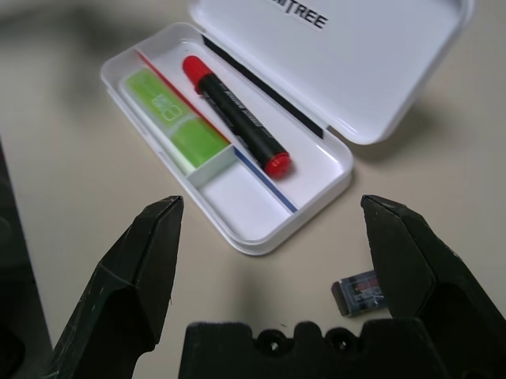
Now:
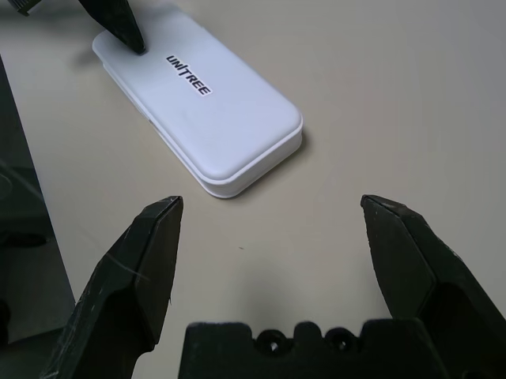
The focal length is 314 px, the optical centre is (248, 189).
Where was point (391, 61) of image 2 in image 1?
[450, 62]
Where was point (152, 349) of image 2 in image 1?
on the gripper
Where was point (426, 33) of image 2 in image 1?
[489, 24]
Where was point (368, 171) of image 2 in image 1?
[443, 208]
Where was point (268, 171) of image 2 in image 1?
[311, 215]
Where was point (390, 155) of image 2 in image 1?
[470, 184]
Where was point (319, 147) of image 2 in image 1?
[374, 178]
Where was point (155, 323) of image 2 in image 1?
on the gripper
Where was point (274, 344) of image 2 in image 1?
on the gripper
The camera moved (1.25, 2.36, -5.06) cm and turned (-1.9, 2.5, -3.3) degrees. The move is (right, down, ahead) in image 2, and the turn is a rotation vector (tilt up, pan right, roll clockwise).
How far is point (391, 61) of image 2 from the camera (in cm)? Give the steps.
Match in image 1: (450, 62)
Lens distortion: small
Corrected for the turn = (450, 62) rotated by (1.9, -2.5, 3.3) degrees = (441, 65)
Disparity in x = 441 - 391 = 50 px
Pixels from centre = 441 - 248 = 193 px
Depth = (focal length * move right - pixels from centre * move ahead) / disparity = (314 * 1.25 - 193 * (-5.06)) / 50 = (392.5 - (-976.58)) / 50 = 1369.08 / 50 = 27.4 cm
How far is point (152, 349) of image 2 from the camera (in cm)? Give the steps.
Match in image 1: it moves with the camera, so can't triangulate
Depth by eye ≈ 8.9 cm
